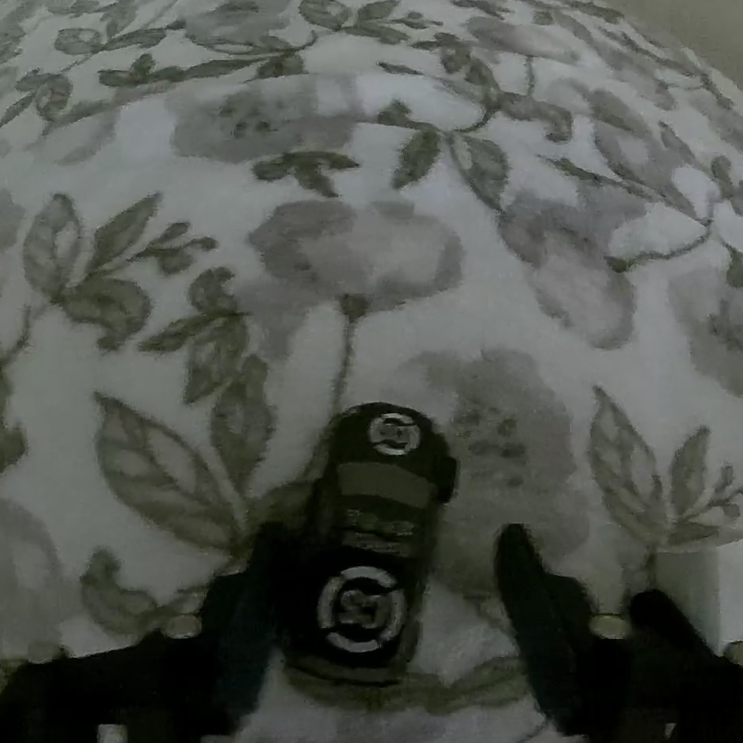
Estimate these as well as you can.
For the black toy car, the width is 1.2 inches.
From the camera's viewpoint, the farther of the floral bedspread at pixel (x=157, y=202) and the white charger block at pixel (x=722, y=590) is the floral bedspread.
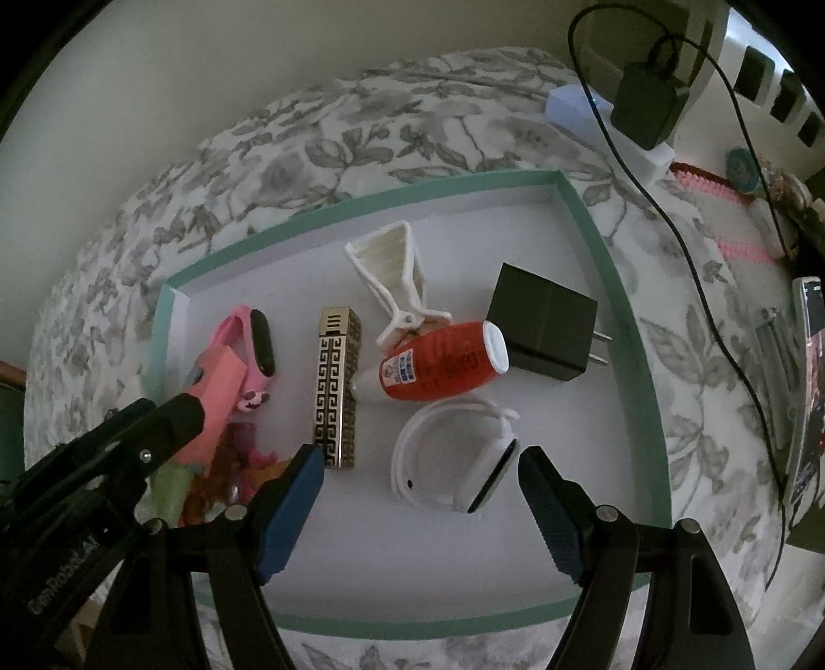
For the red glue tube, the width is 1.0 inches.
From the camera's viewpoint, the farther of the floral cloth and the red glue tube is the floral cloth.
